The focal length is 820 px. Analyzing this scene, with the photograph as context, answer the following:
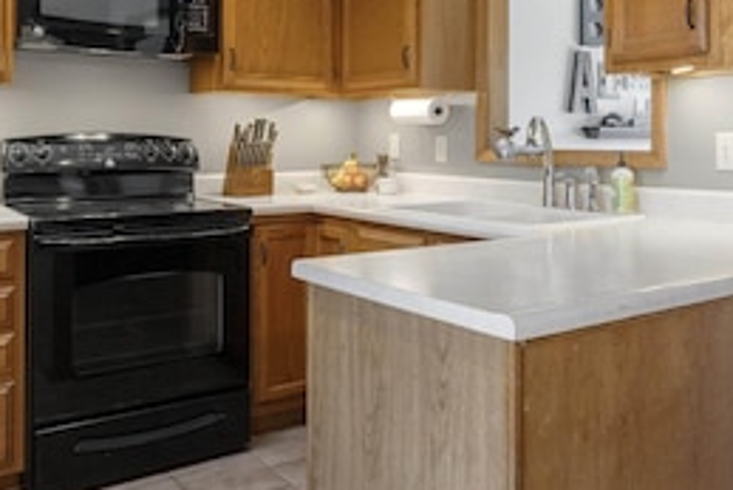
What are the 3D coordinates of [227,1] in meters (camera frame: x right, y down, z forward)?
(-0.59, -1.04, 3.37)

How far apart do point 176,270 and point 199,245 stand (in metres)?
0.12

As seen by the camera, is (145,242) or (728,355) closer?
(728,355)

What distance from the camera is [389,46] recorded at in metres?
3.39

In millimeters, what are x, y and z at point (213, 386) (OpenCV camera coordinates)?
(-557, 498, 3120)

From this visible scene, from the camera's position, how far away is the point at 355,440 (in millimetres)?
1598

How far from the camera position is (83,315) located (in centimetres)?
283

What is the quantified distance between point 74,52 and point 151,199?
665 mm

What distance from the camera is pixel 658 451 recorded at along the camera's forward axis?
146 centimetres

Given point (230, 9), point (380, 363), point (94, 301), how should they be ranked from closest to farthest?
point (380, 363) → point (94, 301) → point (230, 9)

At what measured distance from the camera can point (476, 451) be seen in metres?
1.32

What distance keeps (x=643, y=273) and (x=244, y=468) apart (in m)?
1.92

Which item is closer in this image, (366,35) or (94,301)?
(94,301)

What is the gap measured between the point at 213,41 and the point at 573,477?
2.53 m

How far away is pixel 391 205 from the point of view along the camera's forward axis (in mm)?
3308

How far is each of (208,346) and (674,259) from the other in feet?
6.17

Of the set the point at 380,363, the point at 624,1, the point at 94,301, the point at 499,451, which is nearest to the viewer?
the point at 499,451

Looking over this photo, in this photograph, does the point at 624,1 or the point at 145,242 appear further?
the point at 145,242

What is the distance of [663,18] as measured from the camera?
2.26 meters

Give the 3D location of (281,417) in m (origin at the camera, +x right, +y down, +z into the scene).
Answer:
(-0.34, 0.67, 3.42)

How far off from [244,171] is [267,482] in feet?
4.64

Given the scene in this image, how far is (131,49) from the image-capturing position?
316 cm

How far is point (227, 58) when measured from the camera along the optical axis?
340cm
